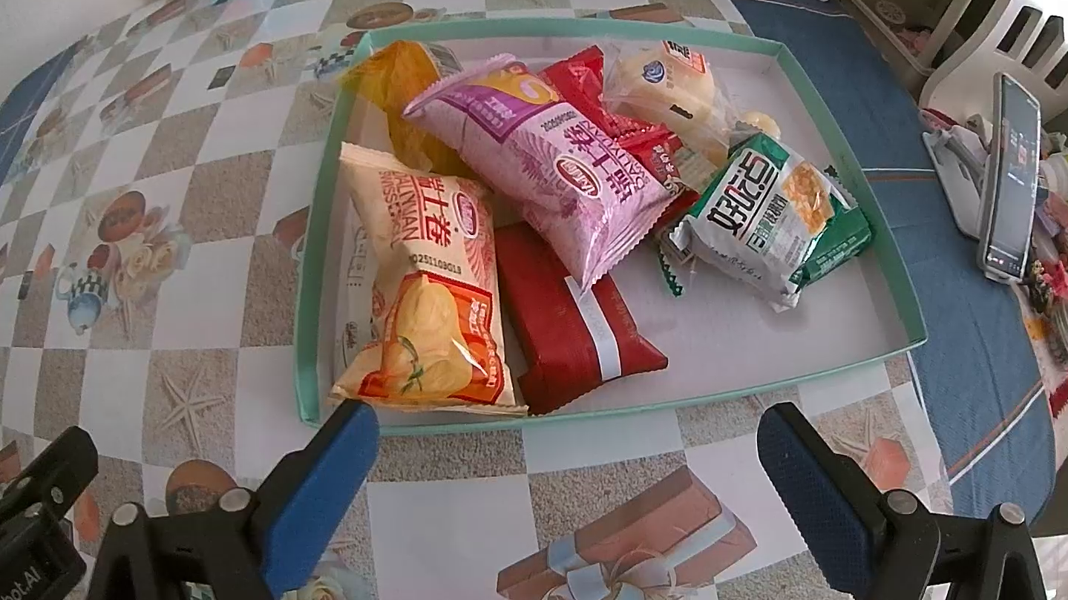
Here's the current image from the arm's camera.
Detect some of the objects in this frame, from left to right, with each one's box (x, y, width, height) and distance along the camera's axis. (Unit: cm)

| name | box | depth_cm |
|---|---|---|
| shallow green-rimmed tray | [294, 17, 633, 417] | 20.0 |
| yellow snack package | [332, 144, 194, 270] | 13.0 |
| yellow snack package | [340, 40, 134, 138] | 20.4 |
| pink snack package | [403, 55, 269, 236] | 15.3 |
| bright red snack package | [495, 222, 172, 193] | 16.6 |
| yellow snack package | [603, 41, 135, 126] | 20.1 |
| green white snack package | [665, 132, 206, 177] | 17.2 |

